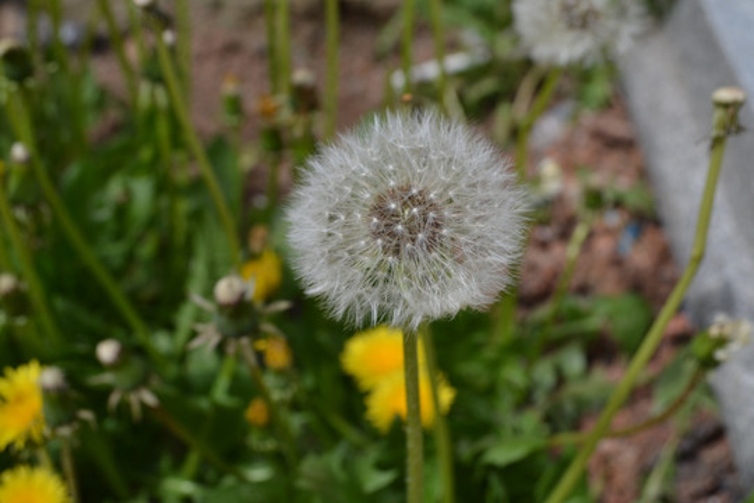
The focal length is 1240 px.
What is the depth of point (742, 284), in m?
0.42
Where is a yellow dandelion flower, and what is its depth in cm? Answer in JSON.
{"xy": [397, 401], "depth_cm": 38.6}
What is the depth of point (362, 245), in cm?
28.4
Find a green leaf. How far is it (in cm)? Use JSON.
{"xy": [513, 450], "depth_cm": 36.2}
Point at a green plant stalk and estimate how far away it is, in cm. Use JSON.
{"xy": [73, 229], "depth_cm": 37.8}
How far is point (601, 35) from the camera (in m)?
0.41
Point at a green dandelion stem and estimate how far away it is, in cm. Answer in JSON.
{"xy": [197, 148], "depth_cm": 36.3}
